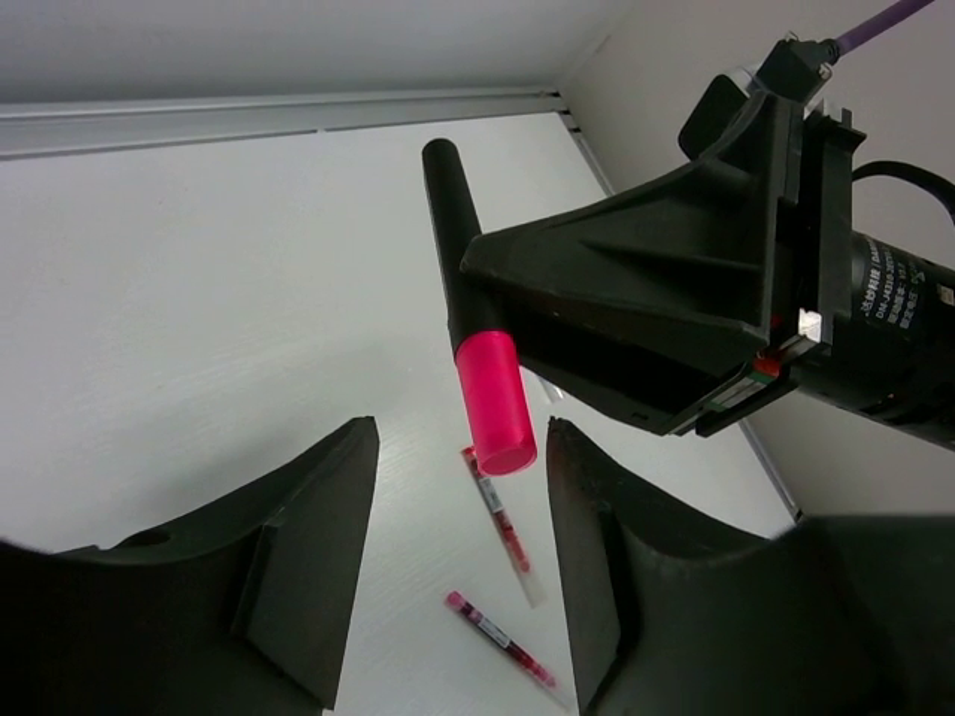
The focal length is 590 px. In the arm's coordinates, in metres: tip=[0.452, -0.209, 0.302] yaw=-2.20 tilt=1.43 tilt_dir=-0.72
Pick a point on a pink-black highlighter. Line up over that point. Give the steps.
Pink-black highlighter: pixel (482, 343)
Going straight down, the gripper lands at: (456, 431)
Error right in the image ≈ 0.004 m
Error up in the image ≈ 0.022 m
Image right, in the arm's axes = (cos(yaw), sin(yaw)) = (cos(-2.20), sin(-2.20)) = (-0.589, -0.808)
Image up, in the arm's axes = (-sin(yaw), cos(yaw)) = (0.808, -0.589)
Move = error right × image right + error up × image up = 0.004 × (-0.589, -0.808) + 0.022 × (0.808, -0.589) = (0.015, -0.016) m
Goal = tip + move = (0.452, -0.209) + (0.015, -0.016) = (0.467, -0.225) m
Distance to move = √(0.015² + (-0.016)²) = 0.022 m
Lined up already (within 0.02 m)? 0.022 ≥ 0.02, so no
